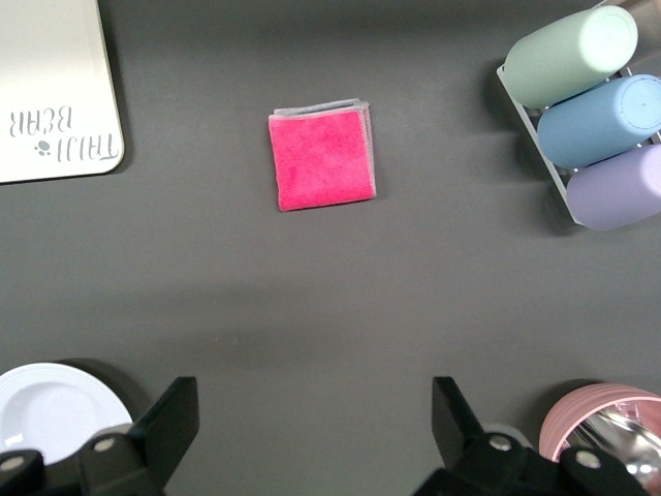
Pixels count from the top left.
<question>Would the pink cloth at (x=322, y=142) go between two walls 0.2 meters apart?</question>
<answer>Yes</answer>
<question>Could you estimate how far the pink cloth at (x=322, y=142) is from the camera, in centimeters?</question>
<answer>48.5 centimeters</answer>
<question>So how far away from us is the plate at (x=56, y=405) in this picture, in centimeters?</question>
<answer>55.8 centimeters</answer>
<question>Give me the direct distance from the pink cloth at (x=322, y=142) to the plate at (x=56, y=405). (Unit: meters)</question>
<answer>0.520 meters</answer>
